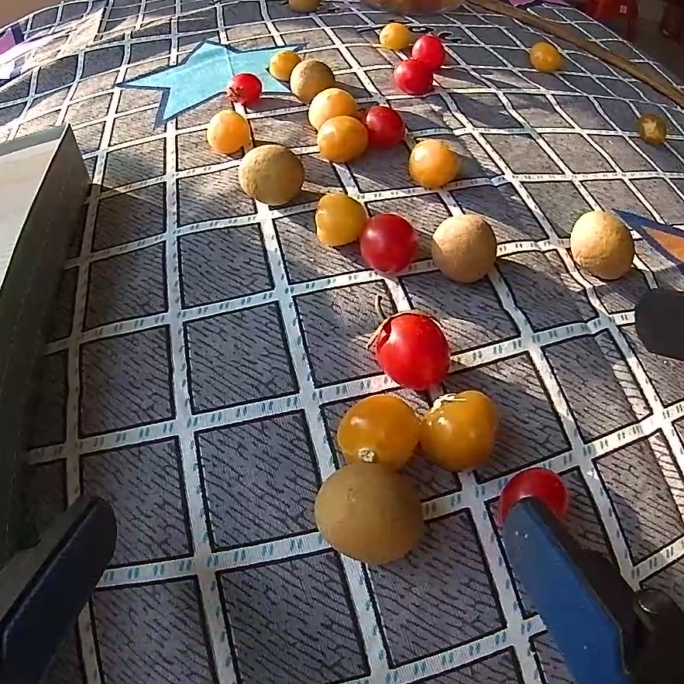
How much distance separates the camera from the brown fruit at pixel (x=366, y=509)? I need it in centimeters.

10.9 centimeters from the camera.

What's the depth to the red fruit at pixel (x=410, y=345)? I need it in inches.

Somewhere near 5.3 inches.

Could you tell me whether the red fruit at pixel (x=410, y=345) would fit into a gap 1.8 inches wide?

Yes.

